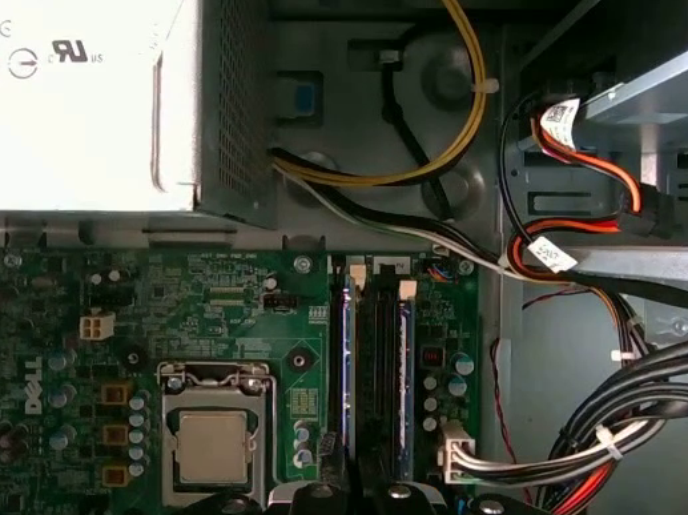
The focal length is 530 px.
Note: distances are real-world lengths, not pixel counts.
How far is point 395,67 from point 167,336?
161 millimetres

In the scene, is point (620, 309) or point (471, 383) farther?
point (471, 383)

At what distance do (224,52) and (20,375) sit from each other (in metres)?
0.195

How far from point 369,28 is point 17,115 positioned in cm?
18.6

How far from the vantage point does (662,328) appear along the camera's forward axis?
0.207 m

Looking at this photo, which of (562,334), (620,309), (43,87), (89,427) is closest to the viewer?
(43,87)

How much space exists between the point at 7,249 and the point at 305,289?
0.137m

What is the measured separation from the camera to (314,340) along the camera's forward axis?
0.236m

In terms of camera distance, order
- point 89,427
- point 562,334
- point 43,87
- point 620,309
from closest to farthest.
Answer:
point 43,87 < point 620,309 < point 89,427 < point 562,334

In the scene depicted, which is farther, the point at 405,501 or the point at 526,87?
the point at 526,87

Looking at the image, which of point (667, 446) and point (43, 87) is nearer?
point (43, 87)

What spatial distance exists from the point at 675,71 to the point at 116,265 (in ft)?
0.710

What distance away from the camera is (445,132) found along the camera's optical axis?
0.809 feet

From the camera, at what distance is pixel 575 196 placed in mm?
244

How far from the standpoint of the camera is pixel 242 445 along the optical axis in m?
0.231

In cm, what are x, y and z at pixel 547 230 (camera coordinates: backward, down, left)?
(-20.1, -1.0, -7.6)

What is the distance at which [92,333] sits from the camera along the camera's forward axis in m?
0.221

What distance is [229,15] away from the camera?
0.121 meters

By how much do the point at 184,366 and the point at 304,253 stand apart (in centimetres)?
7.3

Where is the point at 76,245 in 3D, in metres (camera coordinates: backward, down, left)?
(-0.236, -0.005, 0.123)

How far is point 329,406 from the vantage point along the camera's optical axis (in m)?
0.232

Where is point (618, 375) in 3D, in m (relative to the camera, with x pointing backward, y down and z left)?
(-0.193, 0.042, -0.098)

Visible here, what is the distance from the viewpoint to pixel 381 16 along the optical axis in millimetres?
241
